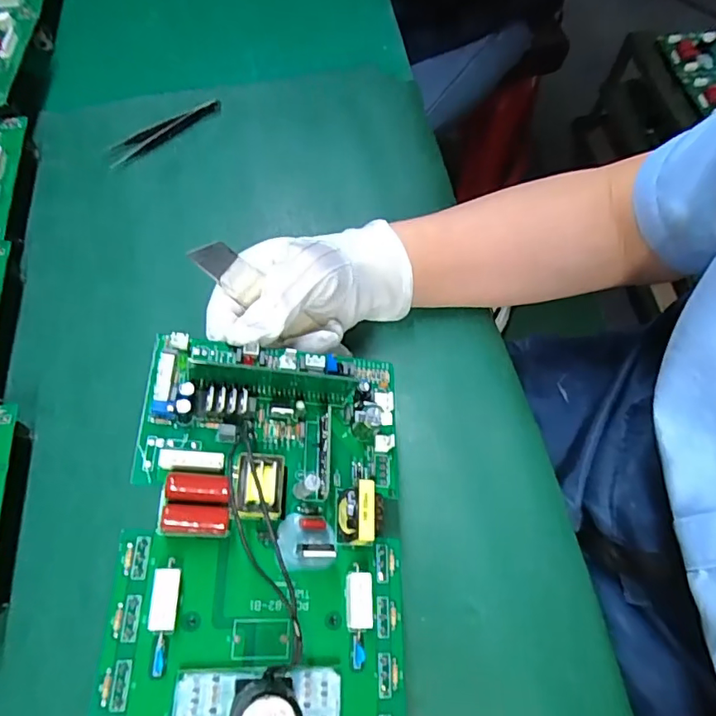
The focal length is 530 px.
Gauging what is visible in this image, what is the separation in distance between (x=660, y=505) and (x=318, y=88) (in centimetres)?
45.2

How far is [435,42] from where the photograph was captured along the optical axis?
0.861m

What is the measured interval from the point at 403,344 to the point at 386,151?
19.7 centimetres

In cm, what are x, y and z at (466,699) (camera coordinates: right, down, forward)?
(5.9, 18.4, 28.5)

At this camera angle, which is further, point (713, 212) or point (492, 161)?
point (492, 161)

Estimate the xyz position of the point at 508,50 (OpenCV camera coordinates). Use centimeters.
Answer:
(23.5, -48.0, 82.5)

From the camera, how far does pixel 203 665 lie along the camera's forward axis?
21.5 cm

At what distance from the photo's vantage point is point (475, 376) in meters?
0.366

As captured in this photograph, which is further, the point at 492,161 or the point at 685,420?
the point at 492,161

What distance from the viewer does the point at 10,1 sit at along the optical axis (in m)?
0.477

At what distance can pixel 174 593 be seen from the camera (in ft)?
0.706

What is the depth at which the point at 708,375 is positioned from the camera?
30.9 centimetres

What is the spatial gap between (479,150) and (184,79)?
54.4 centimetres

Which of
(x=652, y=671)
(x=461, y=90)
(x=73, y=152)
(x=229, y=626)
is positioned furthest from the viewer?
(x=461, y=90)

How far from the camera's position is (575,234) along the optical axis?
0.359m

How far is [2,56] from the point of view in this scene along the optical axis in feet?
1.427

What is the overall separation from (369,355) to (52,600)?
0.240 meters

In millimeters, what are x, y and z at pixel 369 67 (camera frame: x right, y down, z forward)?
(11, -277, 505)

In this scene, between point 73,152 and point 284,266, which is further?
point 73,152

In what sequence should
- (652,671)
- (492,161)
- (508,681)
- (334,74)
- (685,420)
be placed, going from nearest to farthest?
(508,681) → (685,420) → (652,671) → (334,74) → (492,161)

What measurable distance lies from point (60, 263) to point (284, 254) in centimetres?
20.9

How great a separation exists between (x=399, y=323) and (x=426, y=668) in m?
0.214

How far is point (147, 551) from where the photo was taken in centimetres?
22.5
